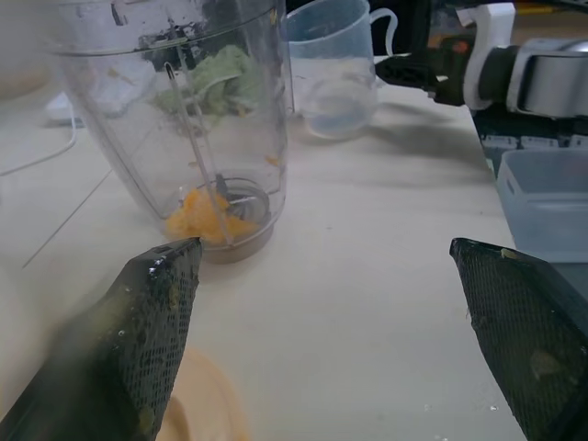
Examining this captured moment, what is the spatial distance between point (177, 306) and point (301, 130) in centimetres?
35.0

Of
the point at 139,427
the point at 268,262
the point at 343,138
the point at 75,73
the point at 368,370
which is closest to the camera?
the point at 139,427

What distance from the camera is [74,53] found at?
15.1 centimetres

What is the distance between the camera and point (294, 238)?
283mm

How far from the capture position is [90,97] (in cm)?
16.7

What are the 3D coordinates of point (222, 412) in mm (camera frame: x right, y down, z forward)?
(-33, 90, 168)

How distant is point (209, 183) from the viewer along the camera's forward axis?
0.684ft

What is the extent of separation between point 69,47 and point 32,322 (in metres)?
0.16

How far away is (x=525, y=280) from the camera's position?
69 millimetres

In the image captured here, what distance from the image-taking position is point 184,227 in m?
0.23

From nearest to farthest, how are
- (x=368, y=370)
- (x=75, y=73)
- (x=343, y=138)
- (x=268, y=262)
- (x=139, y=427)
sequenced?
(x=139, y=427) < (x=75, y=73) < (x=368, y=370) < (x=268, y=262) < (x=343, y=138)

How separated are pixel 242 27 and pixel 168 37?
34 mm

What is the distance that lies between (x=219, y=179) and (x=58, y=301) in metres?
0.16

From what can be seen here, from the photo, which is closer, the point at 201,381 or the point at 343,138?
the point at 201,381

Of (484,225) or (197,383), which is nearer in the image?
(197,383)

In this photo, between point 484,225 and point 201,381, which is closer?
point 201,381

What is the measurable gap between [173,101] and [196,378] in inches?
5.33

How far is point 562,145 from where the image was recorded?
3.359ft

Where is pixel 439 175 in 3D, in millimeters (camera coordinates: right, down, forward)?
(130, -41, 322)

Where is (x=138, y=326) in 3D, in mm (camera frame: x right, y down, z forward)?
(-26, 18, 61)

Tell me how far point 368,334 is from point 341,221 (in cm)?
10.2

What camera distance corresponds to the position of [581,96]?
267 mm

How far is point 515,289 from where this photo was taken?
2.82 inches
